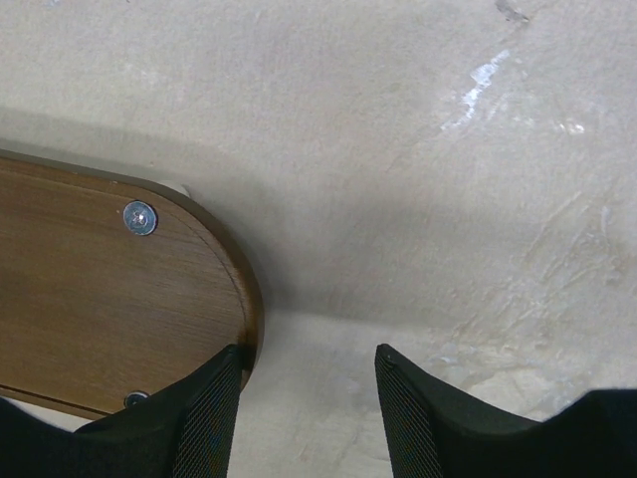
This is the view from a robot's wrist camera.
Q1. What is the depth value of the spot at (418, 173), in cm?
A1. It's about 15.2 cm away.

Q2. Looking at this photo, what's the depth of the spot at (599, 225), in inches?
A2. Estimated at 5.8 in.

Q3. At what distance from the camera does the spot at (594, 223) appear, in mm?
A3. I'd estimate 148 mm.

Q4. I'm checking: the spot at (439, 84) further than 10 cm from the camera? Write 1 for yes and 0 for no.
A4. 1

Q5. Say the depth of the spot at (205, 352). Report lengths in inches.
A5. 6.1 in, roughly.

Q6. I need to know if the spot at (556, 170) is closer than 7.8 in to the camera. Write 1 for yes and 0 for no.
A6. 1

